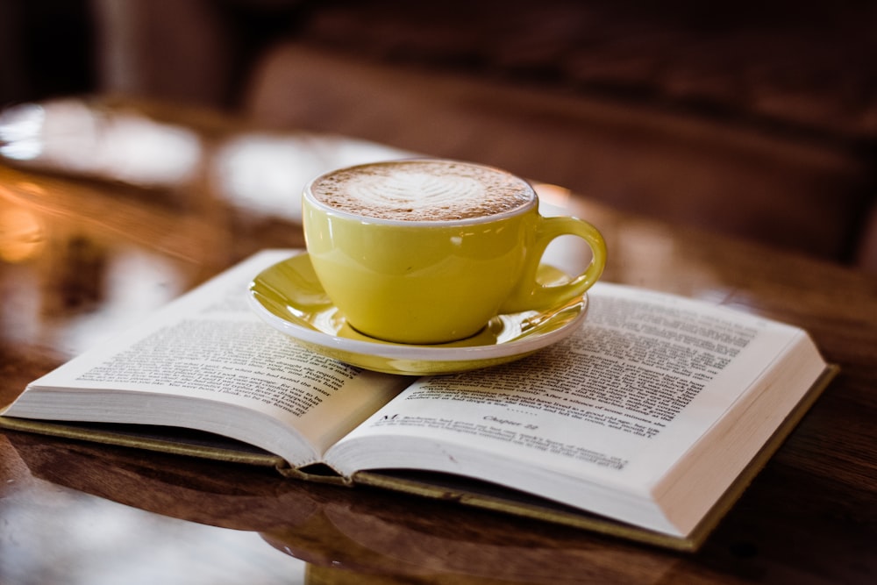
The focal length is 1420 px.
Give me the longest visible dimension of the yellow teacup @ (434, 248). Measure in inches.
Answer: 4.9 in
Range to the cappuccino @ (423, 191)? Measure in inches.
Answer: 23.4 in
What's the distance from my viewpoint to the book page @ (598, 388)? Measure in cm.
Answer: 56.8 cm
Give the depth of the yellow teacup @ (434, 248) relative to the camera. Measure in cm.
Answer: 56.1 cm
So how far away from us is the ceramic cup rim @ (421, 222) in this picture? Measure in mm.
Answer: 559 mm
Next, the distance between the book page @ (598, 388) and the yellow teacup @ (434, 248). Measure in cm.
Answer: 8.7 cm
